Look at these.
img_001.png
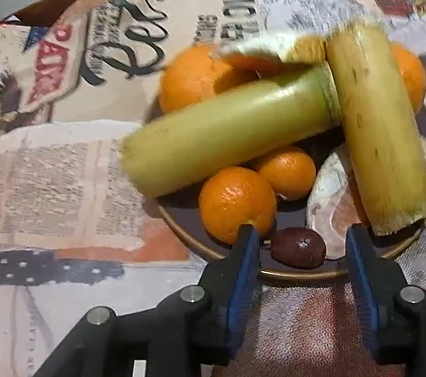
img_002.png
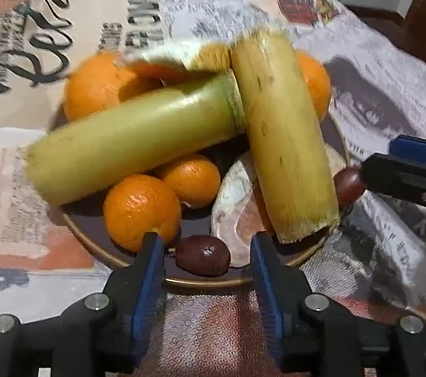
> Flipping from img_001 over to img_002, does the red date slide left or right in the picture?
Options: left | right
left
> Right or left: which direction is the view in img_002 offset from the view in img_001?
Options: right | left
right
